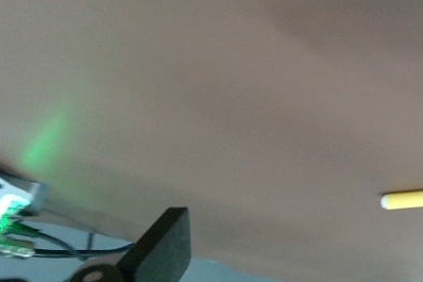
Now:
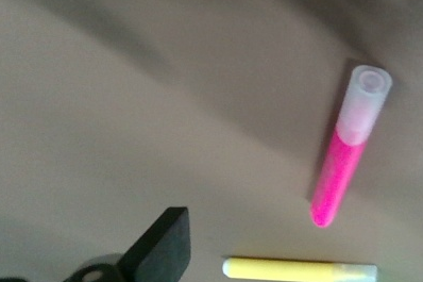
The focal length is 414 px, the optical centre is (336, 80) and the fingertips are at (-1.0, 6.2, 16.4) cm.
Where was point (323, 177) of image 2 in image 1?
out of view
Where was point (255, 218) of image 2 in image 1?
[415, 152]
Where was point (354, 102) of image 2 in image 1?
out of view
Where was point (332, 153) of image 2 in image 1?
out of view
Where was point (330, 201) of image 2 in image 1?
out of view
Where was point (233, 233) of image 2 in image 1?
[394, 169]
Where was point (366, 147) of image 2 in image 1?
out of view
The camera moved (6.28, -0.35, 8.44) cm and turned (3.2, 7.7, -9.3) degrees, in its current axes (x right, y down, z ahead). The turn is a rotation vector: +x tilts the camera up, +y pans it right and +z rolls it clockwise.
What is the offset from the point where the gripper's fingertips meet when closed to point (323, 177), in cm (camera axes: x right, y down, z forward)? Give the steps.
Match in image 1: out of view, so can't triangulate
Depth by eye: about 21.0 cm
Right of the camera = (x - centre x) * depth / focal length = (323 - 336) * 21.0 / 414 = -0.7 cm
Down from the camera = (y - centre y) * depth / focal length = (177 - 80) * 21.0 / 414 = 4.9 cm
Offset = (right, down, depth) - fingertips = (-0.7, 4.9, 21.0) - (-1.0, 6.2, 16.4) = (0.3, -1.3, 4.6) cm
If I closed now, would that point be between the fingertips? no
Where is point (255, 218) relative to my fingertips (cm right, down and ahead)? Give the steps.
Match in image 1: (415, 152)
Lens distortion: small
Without the rotation = (415, 152) rotated by (-3.2, -7.7, 9.3) degrees = (345, 182)
Parallax in x = 345 - 255 = 90 px
Pixels from centre = 345 - 336 = 9 px
Depth = (focal length * move right - pixels from centre * move ahead) / parallax = (414 * 6.28 - 9 * 8.44) / 90 = (2599.92 - 75.96) / 90 = 2523.96 / 90 = 28.0 cm
Right of the camera = (x - centre x) * depth / focal length = (255 - 336) * 28.0 / 414 = -5.5 cm
Down from the camera = (y - centre y) * depth / focal length = (218 - 80) * 28.0 / 414 = 9.3 cm
Offset = (right, down, depth) - fingertips = (-5.5, 9.3, 28.0) - (-1.0, 6.2, 16.4) = (-4.5, 3.1, 11.6) cm
If I closed now, would that point be between the fingertips? no
